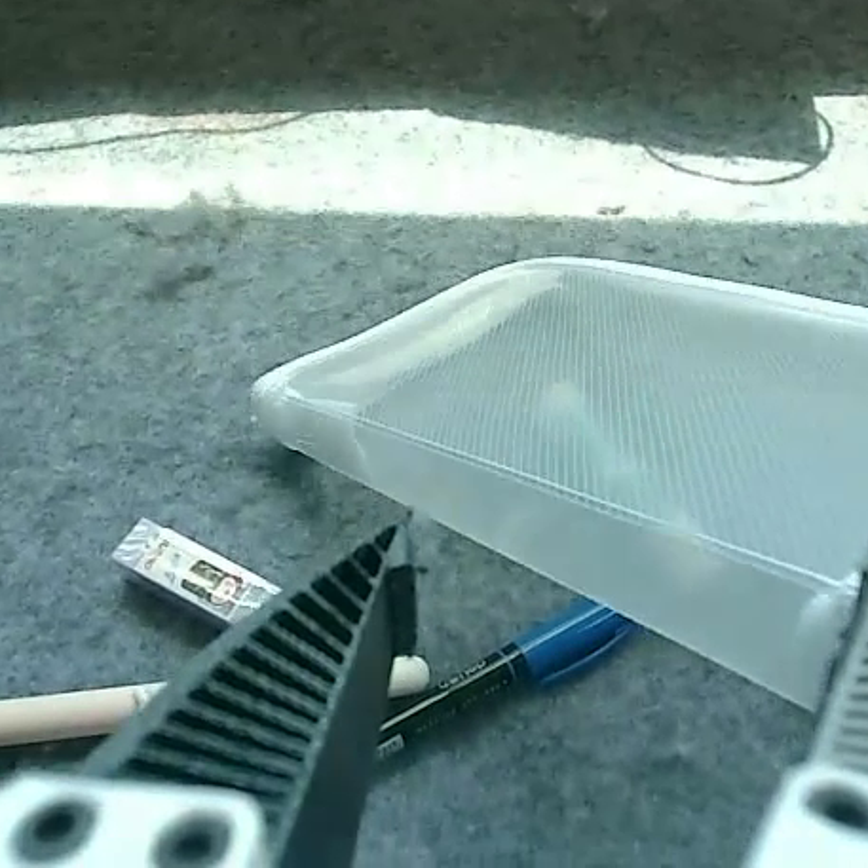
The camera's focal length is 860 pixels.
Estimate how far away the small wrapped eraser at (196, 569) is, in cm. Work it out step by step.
Actual size ~ 1.7 cm
Opposite edges: (181, 600), (207, 550)
Apparent size = sqrt((207 - 181)**2 + (600 - 550)**2) = 56 px
Depth = focal length * actual size / apparent size = 860 * 1.7 / 56 = 26.1 cm
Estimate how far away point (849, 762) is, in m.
0.079
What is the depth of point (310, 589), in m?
0.111
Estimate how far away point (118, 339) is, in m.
0.335
